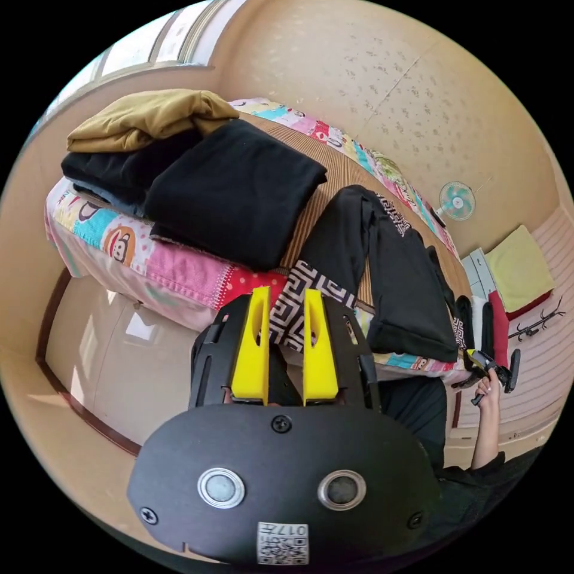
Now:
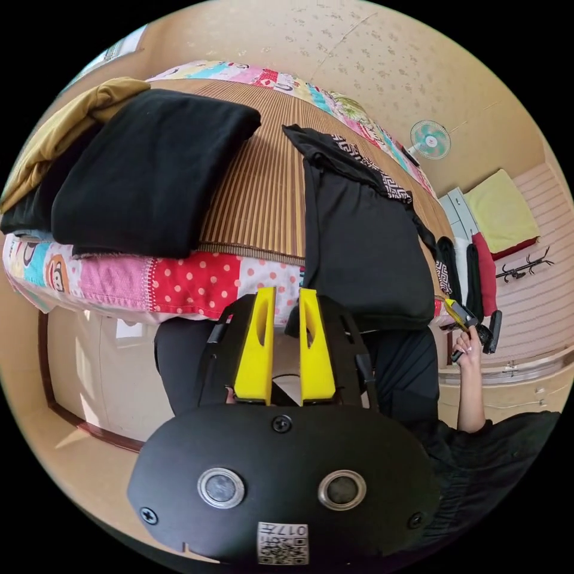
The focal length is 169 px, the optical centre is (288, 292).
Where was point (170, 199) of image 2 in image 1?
[267, 224]
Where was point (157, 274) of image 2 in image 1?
[233, 279]
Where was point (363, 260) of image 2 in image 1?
[393, 306]
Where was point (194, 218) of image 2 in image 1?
[283, 244]
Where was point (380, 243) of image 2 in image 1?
[407, 294]
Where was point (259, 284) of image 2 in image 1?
hidden
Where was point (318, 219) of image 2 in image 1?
[362, 267]
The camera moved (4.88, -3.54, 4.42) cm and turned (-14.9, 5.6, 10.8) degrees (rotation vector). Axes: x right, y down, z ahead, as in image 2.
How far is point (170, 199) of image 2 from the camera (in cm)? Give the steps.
Same point in image 1: (267, 224)
Lens distortion: too large to triangulate
Depth by eye ≈ 12.4 cm
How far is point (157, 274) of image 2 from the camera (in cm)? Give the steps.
Same point in image 1: (233, 279)
Lens distortion: too large to triangulate
Depth by eye ≈ 16.2 cm
